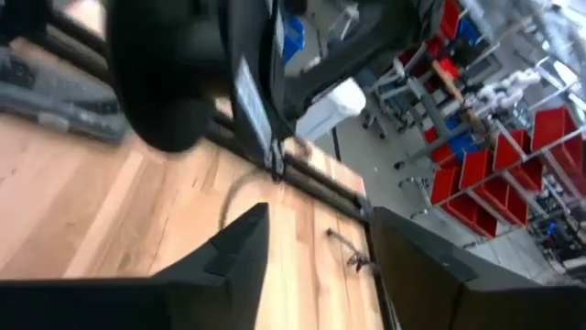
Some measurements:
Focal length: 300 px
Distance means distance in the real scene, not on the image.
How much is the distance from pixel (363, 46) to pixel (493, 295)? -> About 0.46 m, straight-line.
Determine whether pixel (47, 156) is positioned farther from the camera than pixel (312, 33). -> No
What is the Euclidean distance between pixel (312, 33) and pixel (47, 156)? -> I'd say 4.24 m.
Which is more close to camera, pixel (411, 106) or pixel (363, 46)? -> Pixel (363, 46), it seems.
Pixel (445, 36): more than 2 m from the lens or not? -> Yes
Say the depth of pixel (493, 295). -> I'd estimate 0.05 m.
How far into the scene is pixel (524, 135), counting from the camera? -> About 2.61 m from the camera.
